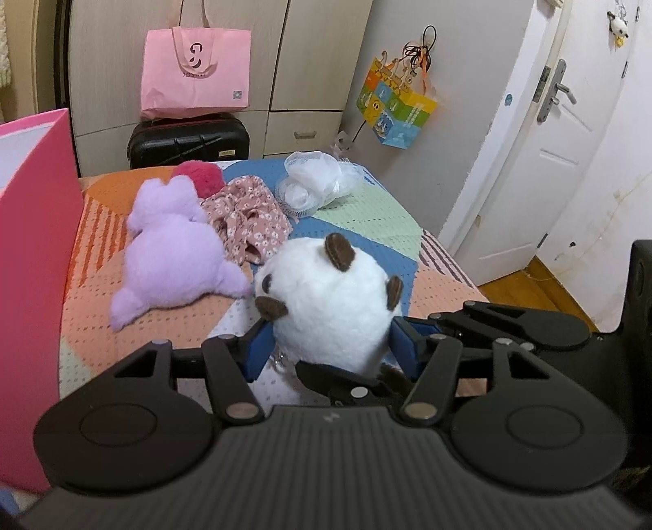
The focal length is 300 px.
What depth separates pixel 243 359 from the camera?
0.342 ft

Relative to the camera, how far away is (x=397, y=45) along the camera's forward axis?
888 millimetres

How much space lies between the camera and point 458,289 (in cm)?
28.0

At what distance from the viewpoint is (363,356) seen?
143 millimetres

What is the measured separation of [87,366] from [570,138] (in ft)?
4.598

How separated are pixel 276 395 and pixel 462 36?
97.0 cm

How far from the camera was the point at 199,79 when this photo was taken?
69.1 centimetres

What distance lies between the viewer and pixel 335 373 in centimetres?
13.5

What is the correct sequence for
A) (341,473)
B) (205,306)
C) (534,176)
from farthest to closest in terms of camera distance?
(534,176), (205,306), (341,473)

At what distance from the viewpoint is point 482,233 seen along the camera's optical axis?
0.991m

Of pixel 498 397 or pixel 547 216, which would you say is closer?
pixel 498 397

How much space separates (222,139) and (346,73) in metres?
0.626

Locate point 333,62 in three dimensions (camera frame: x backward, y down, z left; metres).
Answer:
(-1.015, -0.730, -0.016)

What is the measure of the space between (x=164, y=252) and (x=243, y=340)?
10.7cm

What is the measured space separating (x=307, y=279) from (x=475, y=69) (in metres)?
0.853

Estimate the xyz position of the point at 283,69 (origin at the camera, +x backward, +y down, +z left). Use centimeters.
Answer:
(-93.9, -65.1, 16.3)

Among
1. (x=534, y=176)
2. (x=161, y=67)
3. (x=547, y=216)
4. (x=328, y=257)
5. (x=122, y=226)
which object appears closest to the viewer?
(x=328, y=257)

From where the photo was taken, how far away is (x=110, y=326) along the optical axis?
6.63 inches

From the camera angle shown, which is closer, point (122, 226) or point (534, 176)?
point (122, 226)

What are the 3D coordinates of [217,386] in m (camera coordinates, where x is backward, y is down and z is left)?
(-0.069, 0.035, 0.029)

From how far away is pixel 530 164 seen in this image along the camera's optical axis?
83.3 centimetres

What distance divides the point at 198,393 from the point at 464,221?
0.945 m
